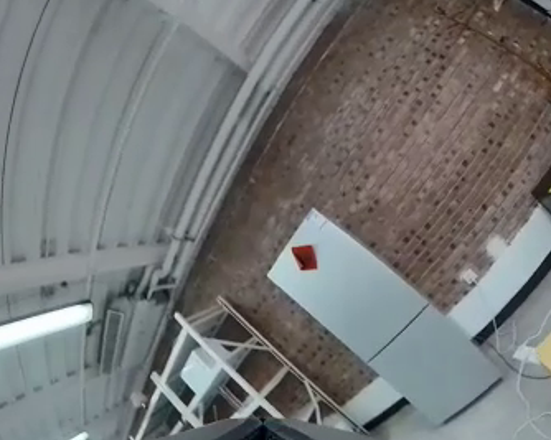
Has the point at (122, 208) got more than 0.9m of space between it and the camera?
Yes
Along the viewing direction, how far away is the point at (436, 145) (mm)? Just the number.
1713
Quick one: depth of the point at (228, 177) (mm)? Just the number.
2287
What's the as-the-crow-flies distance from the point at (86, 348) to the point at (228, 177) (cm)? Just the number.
260.5
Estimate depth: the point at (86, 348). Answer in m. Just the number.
2.271
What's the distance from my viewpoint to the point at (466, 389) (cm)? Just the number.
101.5
